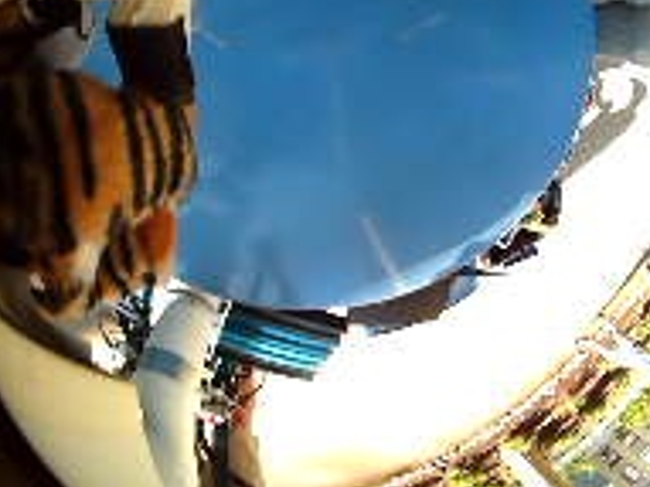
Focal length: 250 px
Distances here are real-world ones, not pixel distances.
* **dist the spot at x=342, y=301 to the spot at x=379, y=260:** 4 in
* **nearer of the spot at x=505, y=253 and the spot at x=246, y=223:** The spot at x=246, y=223
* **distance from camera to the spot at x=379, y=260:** 16 in
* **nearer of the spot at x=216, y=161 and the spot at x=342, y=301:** The spot at x=216, y=161
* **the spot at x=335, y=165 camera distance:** 13 in
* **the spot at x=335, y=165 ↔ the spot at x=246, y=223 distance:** 6 in
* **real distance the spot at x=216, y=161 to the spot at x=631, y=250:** 206 in
